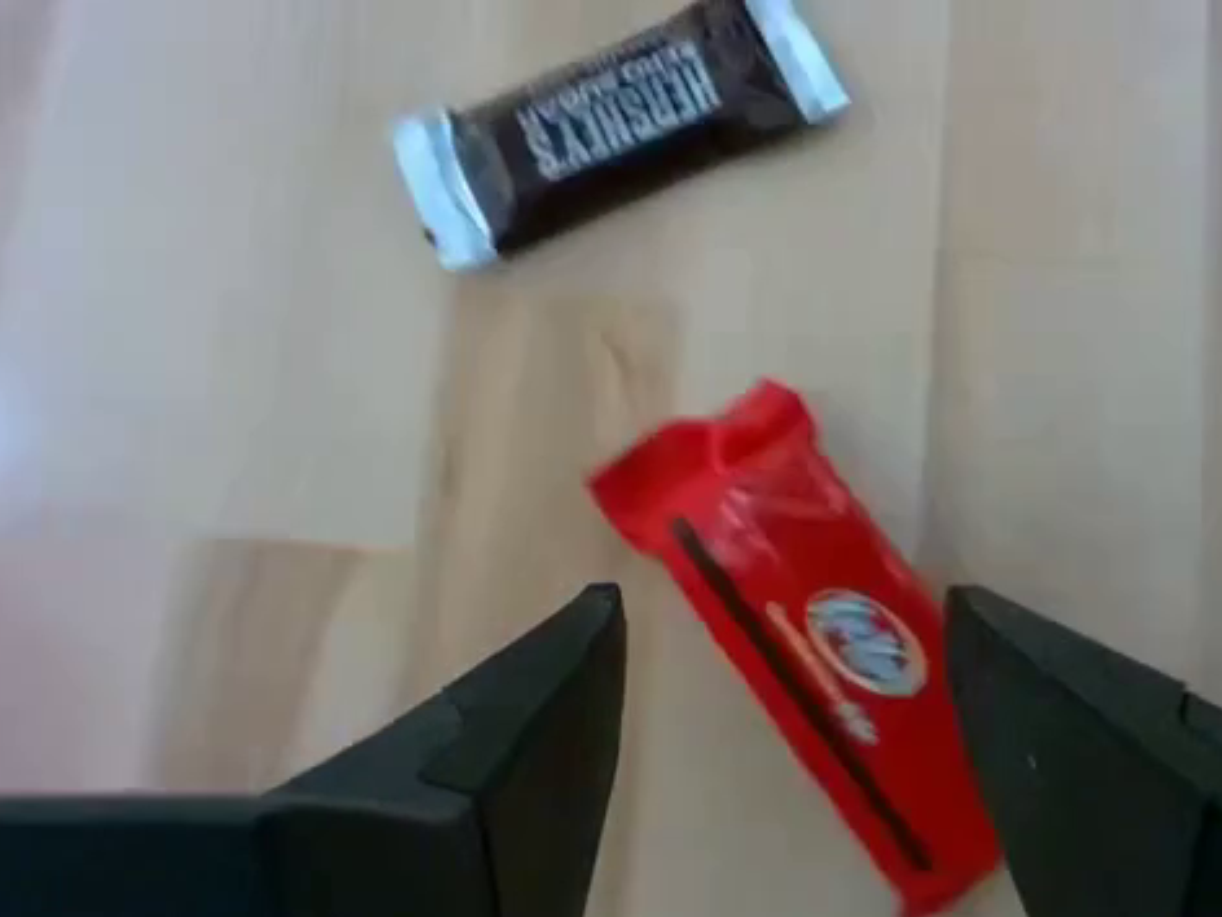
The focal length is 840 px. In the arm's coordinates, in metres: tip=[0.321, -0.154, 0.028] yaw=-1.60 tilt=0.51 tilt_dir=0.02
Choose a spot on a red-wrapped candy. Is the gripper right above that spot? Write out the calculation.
Red-wrapped candy: pixel (809, 622)
Spot straight below the gripper: (781, 619)
Gap right in the image ≈ 0.005 m
Gap up in the image ≈ 0.000 m
Image right, in the arm's axes = (cos(yaw), sin(yaw)) = (cos(-1.60), sin(-1.60)) = (-0.029, -1.000)
Image up, in the arm's axes = (-sin(yaw), cos(yaw)) = (1.000, -0.029)
Move = gap right × image right + gap up × image up = 0.005 × (-0.029, -1.000) + 0.000 × (1.000, -0.029) = (0.000, -0.005) m
New position = tip + move = (0.321, -0.154) + (0.000, -0.005) = (0.321, -0.159) m
Length of the move = √(0.000² + (-0.005)²) = 0.005 m
Lined up (within 0.02 m)? 0.005 < 0.02, so yes
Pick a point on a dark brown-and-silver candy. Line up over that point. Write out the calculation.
Dark brown-and-silver candy: pixel (614, 117)
Spot straight below the gripper: (781, 619)
Gap right in the image ≈ -0.028 m
Gap up in the image ≈ 0.086 m
Image right, in the arm's axes = (cos(yaw), sin(yaw)) = (cos(-1.60), sin(-1.60)) = (-0.029, -1.000)
Image up, in the arm's axes = (-sin(yaw), cos(yaw)) = (1.000, -0.029)
Move = gap right × image right + gap up × image up = -0.028 × (-0.029, -1.000) + 0.086 × (1.000, -0.029) = (0.087, 0.026) m
New position = tip + move = (0.321, -0.154) + (0.087, 0.026) = (0.408, -0.128) m
Length of the move = √(0.087² + 0.026²) = 0.091 m
Lined up to begin with (within 0.02 m)? 0.091 ≥ 0.02, so no
